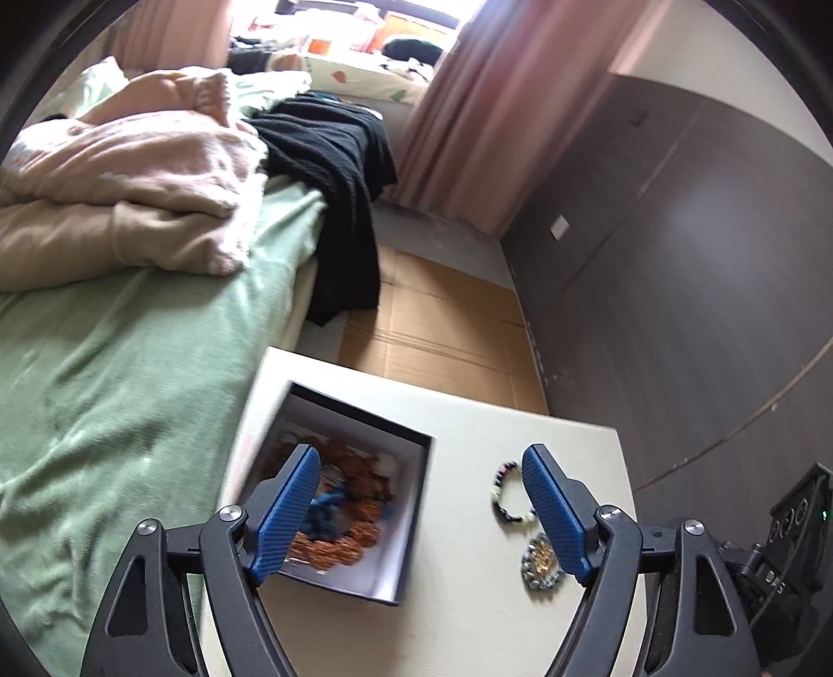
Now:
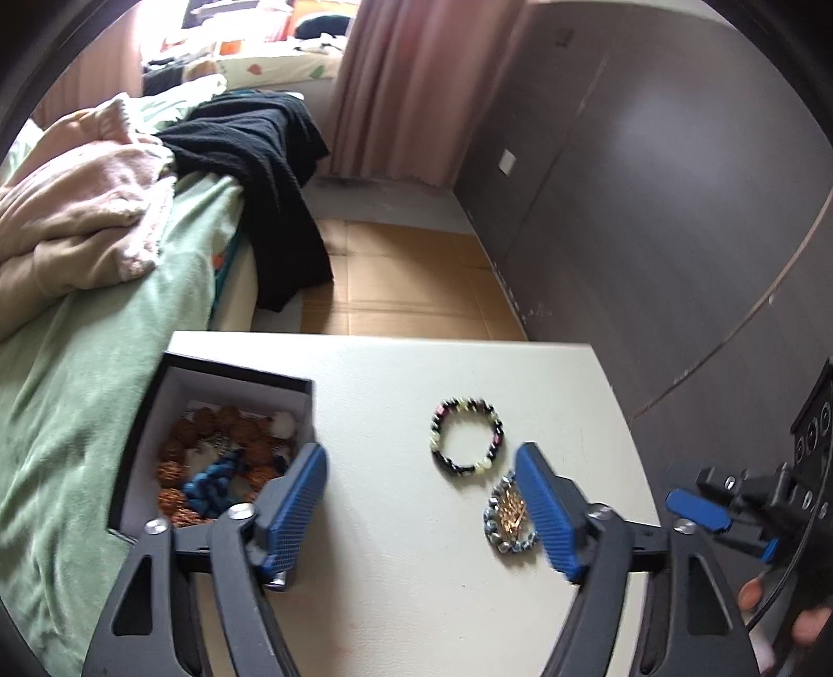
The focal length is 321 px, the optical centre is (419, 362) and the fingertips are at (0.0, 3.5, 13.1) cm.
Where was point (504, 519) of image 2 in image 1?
[537, 562]
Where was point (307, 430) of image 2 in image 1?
[413, 475]
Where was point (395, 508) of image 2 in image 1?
[459, 544]
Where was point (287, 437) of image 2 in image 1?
[390, 476]
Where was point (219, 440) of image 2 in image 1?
[330, 470]
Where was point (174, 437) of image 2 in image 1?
[280, 458]
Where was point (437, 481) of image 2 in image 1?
[492, 527]
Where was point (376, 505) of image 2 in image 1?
[445, 541]
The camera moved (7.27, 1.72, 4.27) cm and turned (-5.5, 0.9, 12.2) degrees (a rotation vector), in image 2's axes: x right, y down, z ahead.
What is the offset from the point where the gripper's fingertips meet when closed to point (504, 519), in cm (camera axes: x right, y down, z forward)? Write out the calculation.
In image 1: (537, 562)
Lens distortion: too large to triangulate
Estimated depth ≈ 20.2 cm
Right of the camera ≈ 6.0 cm
Down from the camera ≈ 11.1 cm
From the fingertips = (right, down, depth) - fingertips = (6.0, 11.1, 20.2) - (0.0, 3.5, 13.1) = (6.0, 7.6, 7.1) cm
Would the fingertips close on that exact spot? no
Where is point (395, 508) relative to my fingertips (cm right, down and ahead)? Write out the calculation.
In image 1: (459, 544)
Lens distortion: too large to triangulate
Estimated depth ≈ 19.8 cm
Right of the camera ≈ -1.6 cm
Down from the camera ≈ 9.8 cm
From the fingertips = (right, down, depth) - fingertips = (-1.6, 9.8, 19.8) - (0.0, 3.5, 13.1) = (-1.6, 6.3, 6.7) cm
Would the fingertips close on that exact spot? no
